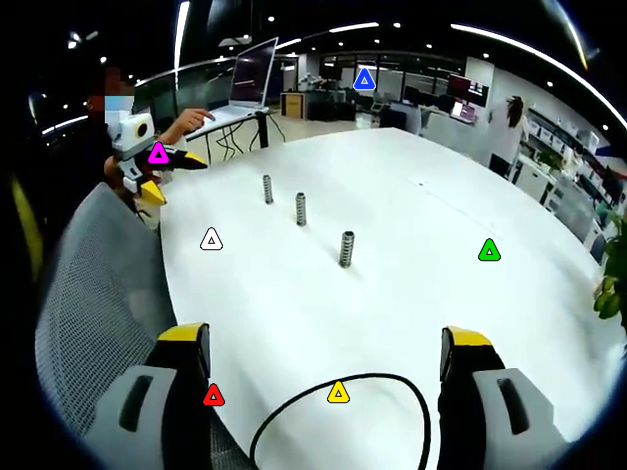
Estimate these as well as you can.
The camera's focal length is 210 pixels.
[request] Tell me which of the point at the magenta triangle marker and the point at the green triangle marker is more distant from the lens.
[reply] the point at the green triangle marker
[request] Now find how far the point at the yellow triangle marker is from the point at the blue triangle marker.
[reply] 647.8 centimetres
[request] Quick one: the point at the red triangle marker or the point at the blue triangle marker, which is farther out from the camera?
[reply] the point at the blue triangle marker
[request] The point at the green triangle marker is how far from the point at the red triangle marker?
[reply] 50.4 centimetres
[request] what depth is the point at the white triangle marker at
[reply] 32.4 centimetres
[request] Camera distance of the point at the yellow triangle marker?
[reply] 16.7 centimetres
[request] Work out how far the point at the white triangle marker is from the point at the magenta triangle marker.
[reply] 19.0 centimetres
